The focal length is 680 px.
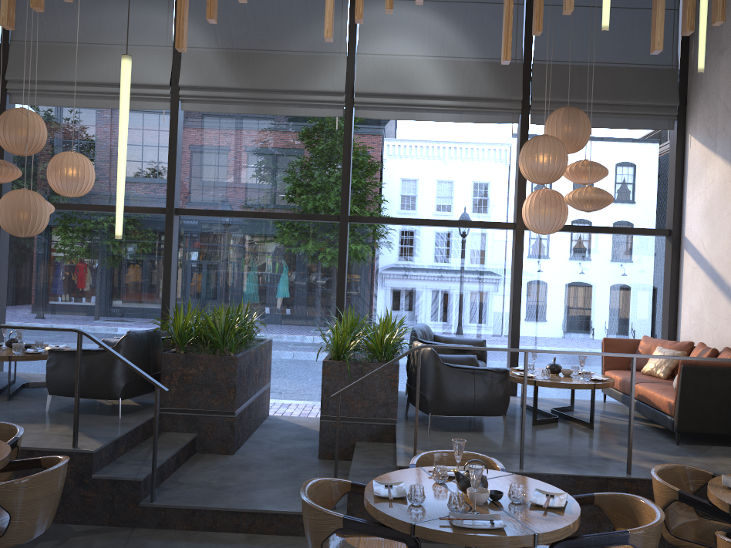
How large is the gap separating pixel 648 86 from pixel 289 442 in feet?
18.7

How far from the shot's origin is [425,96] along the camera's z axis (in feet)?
26.3

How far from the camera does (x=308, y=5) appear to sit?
26.6 ft

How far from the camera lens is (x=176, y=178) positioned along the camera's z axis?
8184 mm

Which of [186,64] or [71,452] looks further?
[186,64]

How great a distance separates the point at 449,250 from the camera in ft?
82.6

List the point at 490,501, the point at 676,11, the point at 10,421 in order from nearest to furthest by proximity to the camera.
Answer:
the point at 490,501
the point at 10,421
the point at 676,11

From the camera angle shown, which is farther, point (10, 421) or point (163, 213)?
point (163, 213)

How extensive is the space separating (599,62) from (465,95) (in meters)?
1.63

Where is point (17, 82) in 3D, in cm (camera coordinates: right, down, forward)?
(-414, -227, 821)

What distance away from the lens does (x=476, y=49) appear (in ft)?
26.3

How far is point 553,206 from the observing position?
22.5ft

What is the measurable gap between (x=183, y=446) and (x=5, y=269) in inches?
160

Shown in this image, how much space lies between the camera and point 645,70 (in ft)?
26.0

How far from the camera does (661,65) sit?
7.94m

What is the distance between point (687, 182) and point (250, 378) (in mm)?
5362

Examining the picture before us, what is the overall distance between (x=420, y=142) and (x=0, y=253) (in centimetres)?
1858

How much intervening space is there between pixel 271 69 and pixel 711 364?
18.5 feet

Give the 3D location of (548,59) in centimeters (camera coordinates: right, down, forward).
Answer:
(215, -251, 799)

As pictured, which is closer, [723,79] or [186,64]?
[723,79]

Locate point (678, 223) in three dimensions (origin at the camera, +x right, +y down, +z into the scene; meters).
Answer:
(3.64, -0.59, 7.91)

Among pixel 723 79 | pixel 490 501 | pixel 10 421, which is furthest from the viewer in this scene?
pixel 723 79

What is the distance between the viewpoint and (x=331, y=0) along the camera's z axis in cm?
529
